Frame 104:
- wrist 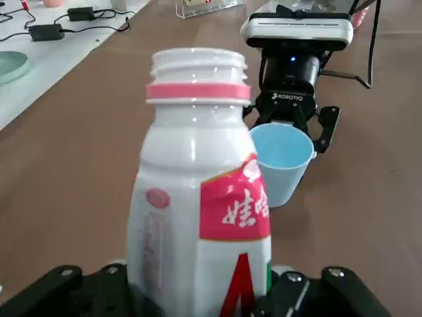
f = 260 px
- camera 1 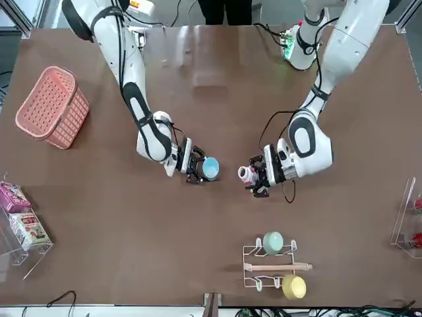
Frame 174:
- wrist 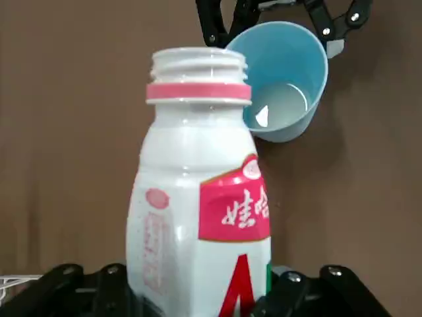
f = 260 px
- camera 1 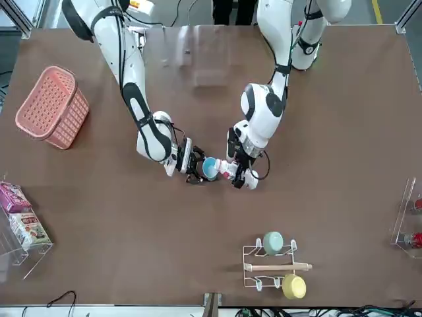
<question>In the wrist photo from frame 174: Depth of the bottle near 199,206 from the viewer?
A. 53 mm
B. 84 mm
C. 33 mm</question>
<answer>B</answer>
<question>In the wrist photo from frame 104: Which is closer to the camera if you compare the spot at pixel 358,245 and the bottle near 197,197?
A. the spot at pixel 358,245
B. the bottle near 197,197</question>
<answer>B</answer>
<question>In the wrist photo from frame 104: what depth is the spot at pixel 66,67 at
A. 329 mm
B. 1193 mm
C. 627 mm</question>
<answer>C</answer>
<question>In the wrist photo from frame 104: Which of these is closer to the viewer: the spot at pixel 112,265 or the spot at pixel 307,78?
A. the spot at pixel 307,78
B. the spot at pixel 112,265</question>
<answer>B</answer>
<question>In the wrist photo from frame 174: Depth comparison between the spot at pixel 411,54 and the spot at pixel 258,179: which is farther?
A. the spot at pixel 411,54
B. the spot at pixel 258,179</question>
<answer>A</answer>
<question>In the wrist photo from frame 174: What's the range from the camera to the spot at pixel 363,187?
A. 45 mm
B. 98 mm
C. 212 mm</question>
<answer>C</answer>
